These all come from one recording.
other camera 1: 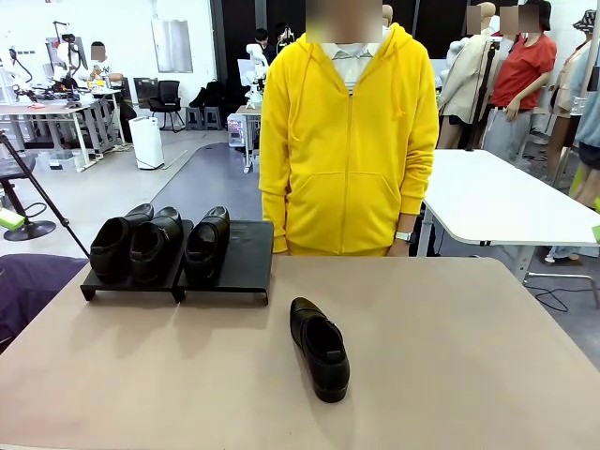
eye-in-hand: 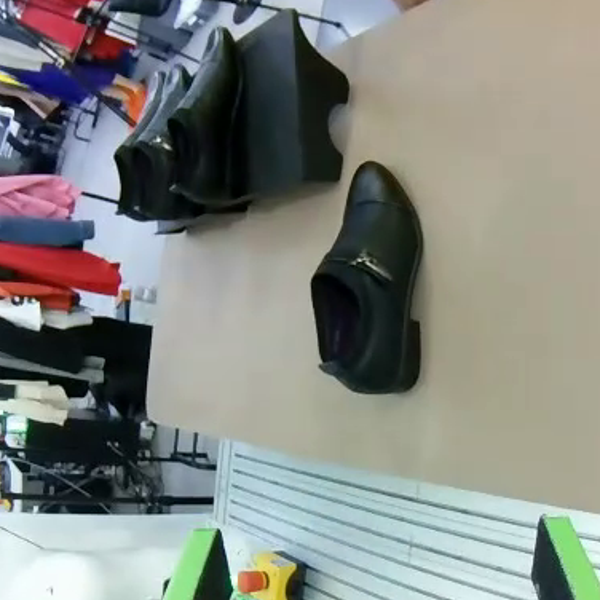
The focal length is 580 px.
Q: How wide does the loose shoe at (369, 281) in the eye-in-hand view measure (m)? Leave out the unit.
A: 0.108
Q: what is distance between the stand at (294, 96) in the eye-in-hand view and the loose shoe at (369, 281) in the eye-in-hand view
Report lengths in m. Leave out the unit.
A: 0.304
